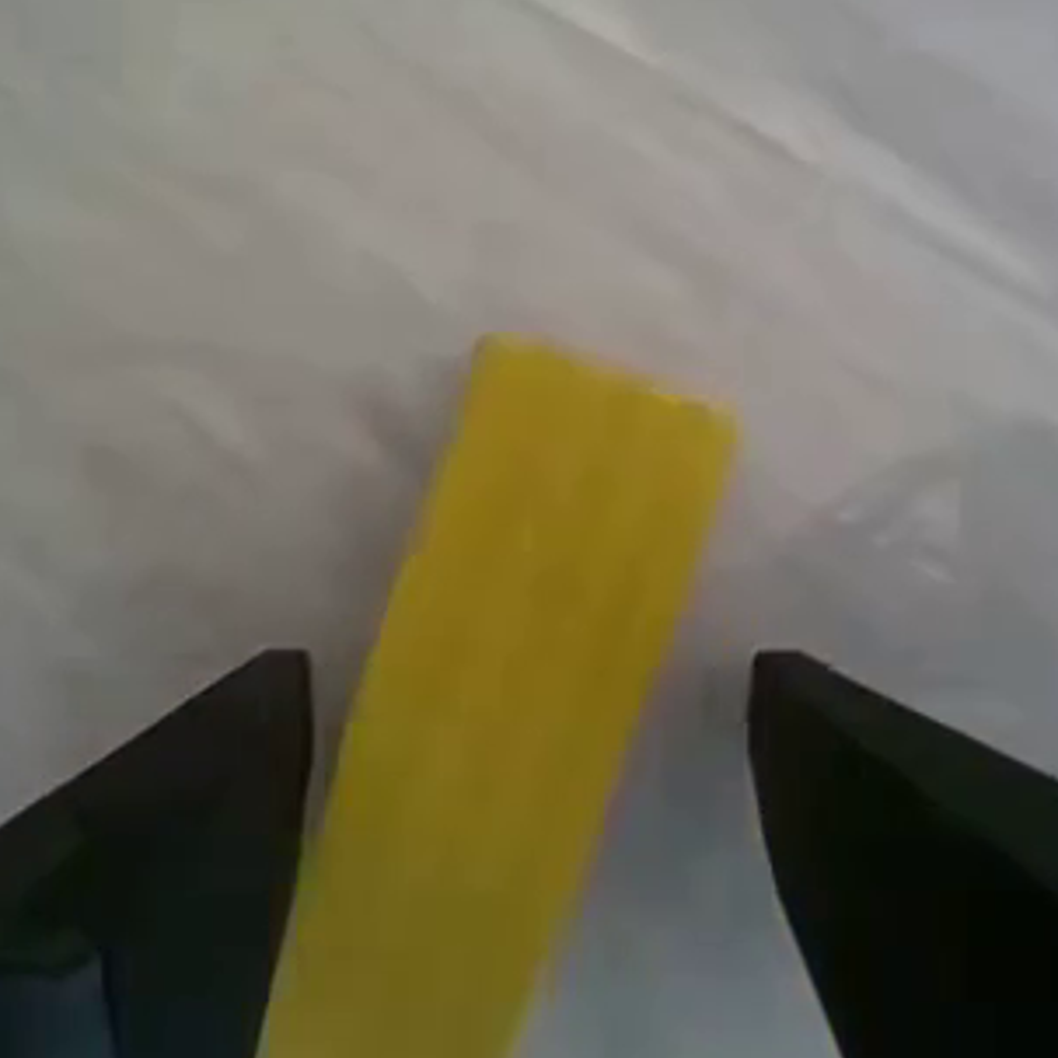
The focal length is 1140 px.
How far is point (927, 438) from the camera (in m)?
0.116
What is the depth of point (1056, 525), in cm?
11.5
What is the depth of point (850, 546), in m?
0.117
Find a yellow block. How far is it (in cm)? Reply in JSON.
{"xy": [542, 588], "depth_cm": 10.3}
